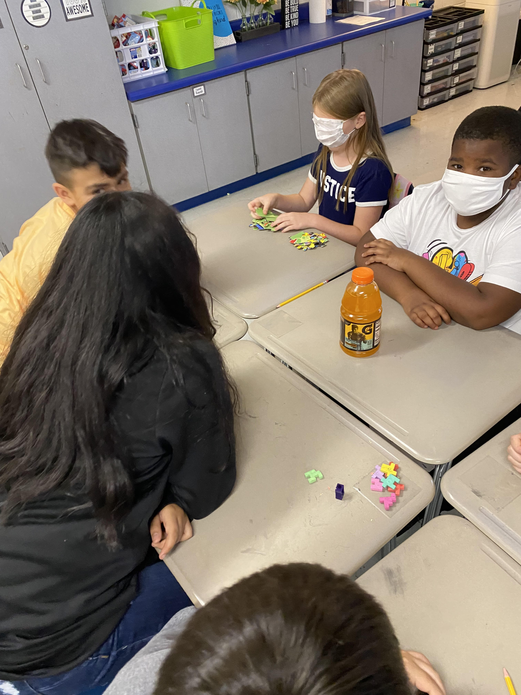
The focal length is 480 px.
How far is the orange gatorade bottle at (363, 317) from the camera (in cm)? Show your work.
Opposite edges: (361, 266), (360, 357)
Real size ~ 23.0 cm
Size in the image = sqrt((361 - 360)**2 + (357 - 266)**2) = 91 px
Distance = focal length * real size / size in the image = 480 * 23.0 / 91 = 121.3 cm
